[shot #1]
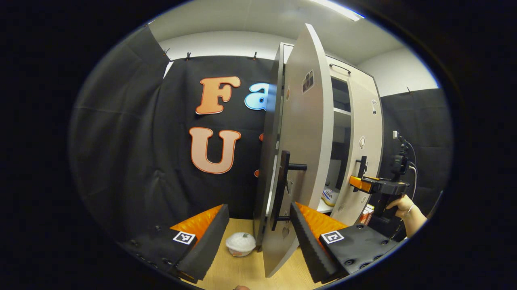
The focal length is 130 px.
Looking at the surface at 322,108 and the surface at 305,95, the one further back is the surface at 305,95.
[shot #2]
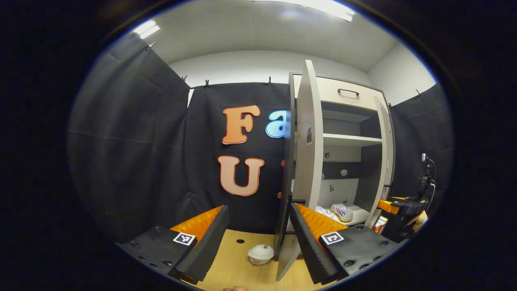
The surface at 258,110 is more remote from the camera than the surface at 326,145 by 20.0 cm.
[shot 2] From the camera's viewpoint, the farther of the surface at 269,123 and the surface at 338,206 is the surface at 269,123.
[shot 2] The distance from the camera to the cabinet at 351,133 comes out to 66.2 cm.
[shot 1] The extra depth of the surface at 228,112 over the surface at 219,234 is 62.4 cm.
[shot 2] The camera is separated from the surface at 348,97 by 41.3 cm.
